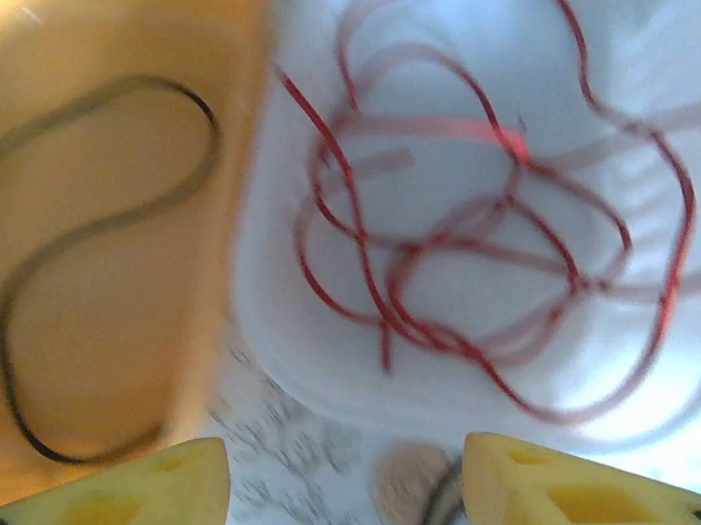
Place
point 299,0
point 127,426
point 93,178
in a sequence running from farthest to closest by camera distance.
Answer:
1. point 93,178
2. point 127,426
3. point 299,0

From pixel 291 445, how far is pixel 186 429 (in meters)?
0.045

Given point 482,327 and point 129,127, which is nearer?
point 482,327

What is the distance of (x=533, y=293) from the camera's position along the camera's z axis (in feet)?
0.730

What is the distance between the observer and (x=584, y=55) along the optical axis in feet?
0.812

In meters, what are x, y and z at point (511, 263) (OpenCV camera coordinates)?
(0.071, 0.000, 0.225)

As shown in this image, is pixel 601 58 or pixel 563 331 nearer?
pixel 563 331

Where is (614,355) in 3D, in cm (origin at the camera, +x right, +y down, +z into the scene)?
(11.0, 3.9, 21.3)

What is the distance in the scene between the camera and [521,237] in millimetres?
228

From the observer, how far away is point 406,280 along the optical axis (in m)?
0.224

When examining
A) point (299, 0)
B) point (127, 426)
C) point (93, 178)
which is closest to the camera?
point (299, 0)

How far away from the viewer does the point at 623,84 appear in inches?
9.51

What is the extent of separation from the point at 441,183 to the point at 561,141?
6.0cm

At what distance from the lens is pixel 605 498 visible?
7.2cm

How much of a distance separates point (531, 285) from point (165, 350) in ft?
0.532

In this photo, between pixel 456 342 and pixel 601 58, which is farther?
pixel 601 58

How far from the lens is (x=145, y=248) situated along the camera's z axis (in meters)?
0.230

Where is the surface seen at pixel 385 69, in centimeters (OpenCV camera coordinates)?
(1.7, -9.4, 24.9)

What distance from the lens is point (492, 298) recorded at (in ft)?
0.729

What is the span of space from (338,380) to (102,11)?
0.217 meters

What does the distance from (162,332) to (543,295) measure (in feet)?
0.547

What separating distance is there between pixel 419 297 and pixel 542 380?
62 mm

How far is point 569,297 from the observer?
22.1cm
